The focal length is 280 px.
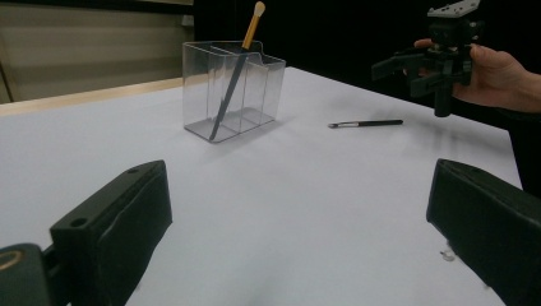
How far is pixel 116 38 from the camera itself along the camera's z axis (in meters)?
1.427

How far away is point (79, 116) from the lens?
0.324 metres

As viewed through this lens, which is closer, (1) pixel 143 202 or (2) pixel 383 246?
(1) pixel 143 202

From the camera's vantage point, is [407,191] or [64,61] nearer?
[407,191]

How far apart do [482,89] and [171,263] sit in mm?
474

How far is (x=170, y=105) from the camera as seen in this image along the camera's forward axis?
1.300 ft

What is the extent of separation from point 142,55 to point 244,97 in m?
1.514

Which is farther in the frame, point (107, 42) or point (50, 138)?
point (107, 42)

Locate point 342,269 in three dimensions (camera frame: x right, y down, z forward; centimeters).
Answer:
(5.1, 8.3, 19.7)

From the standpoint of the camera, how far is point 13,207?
19.7 cm

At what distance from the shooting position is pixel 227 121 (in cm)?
32.2

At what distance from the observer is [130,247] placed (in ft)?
0.219

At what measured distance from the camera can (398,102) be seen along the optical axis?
1.964 ft

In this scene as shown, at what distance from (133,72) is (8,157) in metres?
1.511

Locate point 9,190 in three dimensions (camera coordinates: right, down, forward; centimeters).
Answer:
(-20.0, 2.9, 21.0)

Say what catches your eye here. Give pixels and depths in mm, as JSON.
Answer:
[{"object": "tan handle", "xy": [250, 33], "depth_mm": 295}]

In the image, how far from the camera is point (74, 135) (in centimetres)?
28.9

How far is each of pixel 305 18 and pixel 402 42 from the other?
18.04 inches
